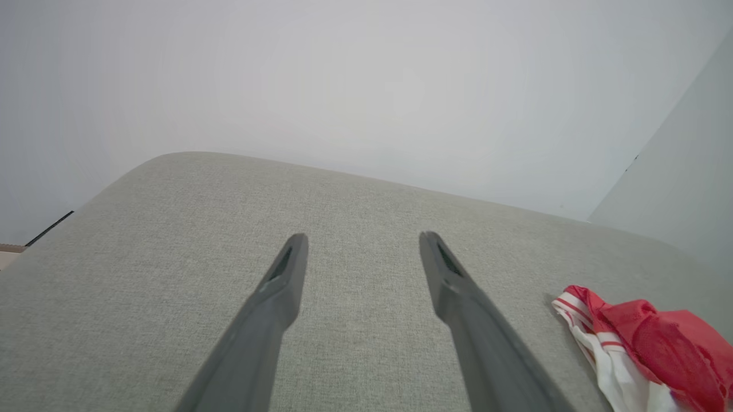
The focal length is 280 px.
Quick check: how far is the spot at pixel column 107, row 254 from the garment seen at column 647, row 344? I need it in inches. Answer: About 19.0 inches.
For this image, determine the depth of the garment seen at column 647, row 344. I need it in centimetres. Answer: Its depth is about 23.3 centimetres.
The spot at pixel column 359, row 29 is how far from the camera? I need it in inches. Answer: Depth: 18.2 inches.
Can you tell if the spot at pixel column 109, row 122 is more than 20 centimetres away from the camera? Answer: yes
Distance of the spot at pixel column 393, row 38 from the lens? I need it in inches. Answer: Close to 18.6 inches.
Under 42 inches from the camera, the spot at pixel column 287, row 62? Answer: yes
